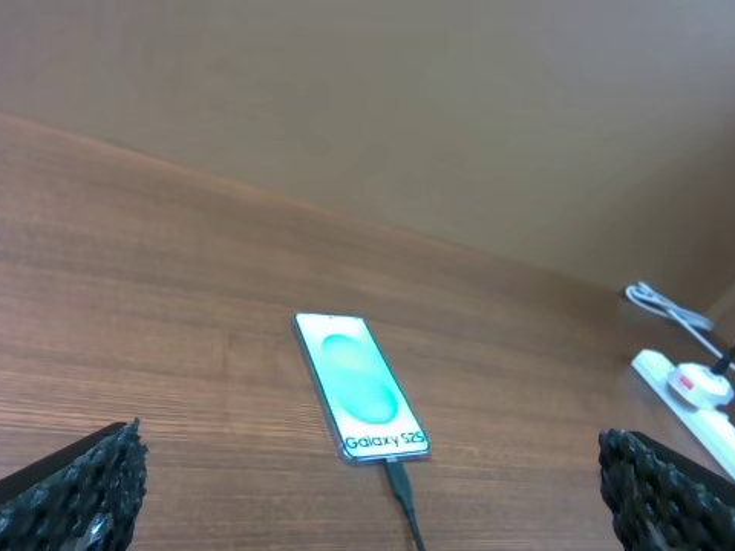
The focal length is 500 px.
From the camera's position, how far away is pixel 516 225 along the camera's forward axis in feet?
2.416

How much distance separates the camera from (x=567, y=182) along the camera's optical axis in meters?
0.713

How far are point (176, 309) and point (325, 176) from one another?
30.4 centimetres

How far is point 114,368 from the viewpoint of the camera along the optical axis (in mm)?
306

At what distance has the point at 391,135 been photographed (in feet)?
2.009

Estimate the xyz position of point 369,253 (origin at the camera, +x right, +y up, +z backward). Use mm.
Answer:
(3, 26, -586)

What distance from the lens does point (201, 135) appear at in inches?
22.04

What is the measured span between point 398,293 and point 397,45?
0.910 feet

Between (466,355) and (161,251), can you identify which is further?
(466,355)

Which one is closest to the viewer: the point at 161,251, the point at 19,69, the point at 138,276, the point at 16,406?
the point at 16,406

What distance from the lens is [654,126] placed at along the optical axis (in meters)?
0.696

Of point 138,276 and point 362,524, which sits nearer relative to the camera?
point 362,524

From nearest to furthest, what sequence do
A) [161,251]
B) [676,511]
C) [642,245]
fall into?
[676,511], [161,251], [642,245]

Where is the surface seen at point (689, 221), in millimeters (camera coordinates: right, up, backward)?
(546, 92, -817)

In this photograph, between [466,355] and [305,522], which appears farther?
[466,355]

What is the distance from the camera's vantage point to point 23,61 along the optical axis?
484 millimetres

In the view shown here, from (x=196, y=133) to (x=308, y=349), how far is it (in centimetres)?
31.1

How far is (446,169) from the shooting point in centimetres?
65.6

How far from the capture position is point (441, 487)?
0.334 metres

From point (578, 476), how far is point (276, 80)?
490mm

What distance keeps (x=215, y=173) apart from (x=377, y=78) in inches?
8.60

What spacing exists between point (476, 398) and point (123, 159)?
0.428 m

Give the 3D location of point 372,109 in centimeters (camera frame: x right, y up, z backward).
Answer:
(0.7, 19.7, -58.8)
